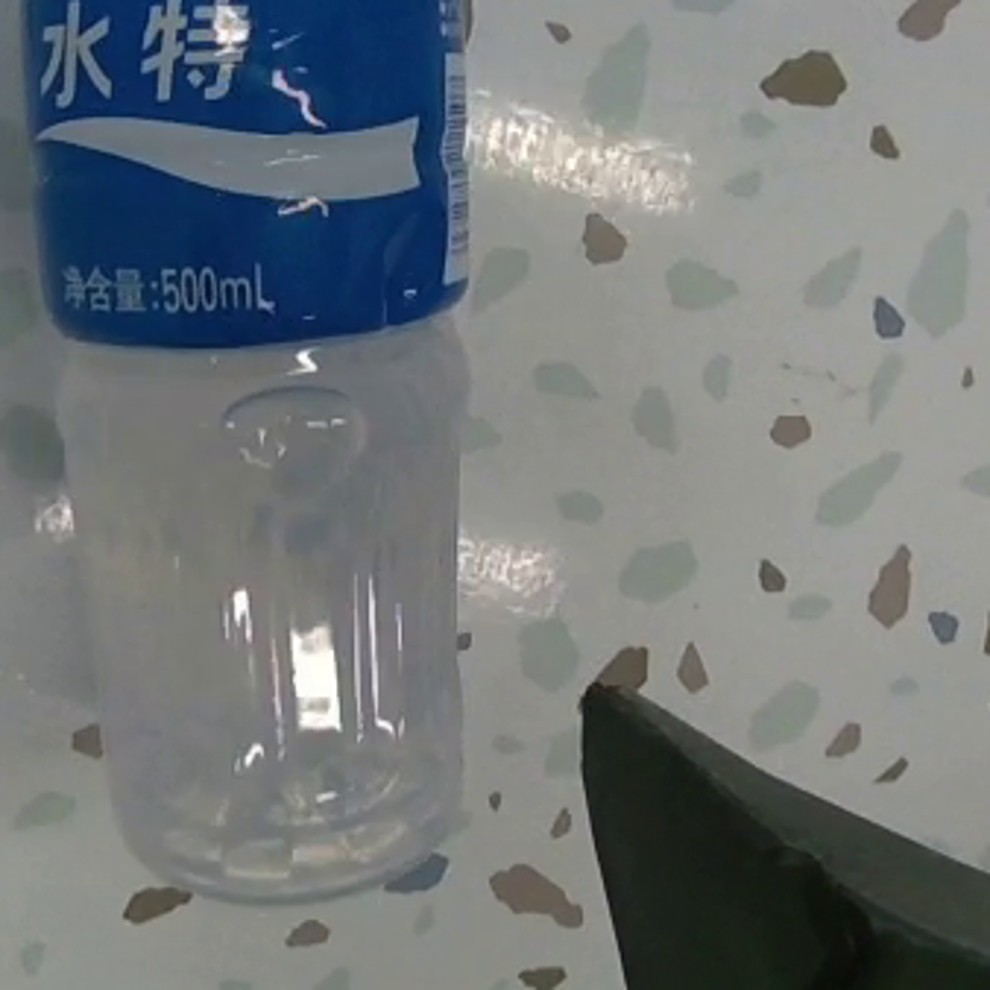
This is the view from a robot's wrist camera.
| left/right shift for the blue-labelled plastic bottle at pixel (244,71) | left: 2 millimeters |
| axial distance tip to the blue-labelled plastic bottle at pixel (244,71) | 56 millimeters |
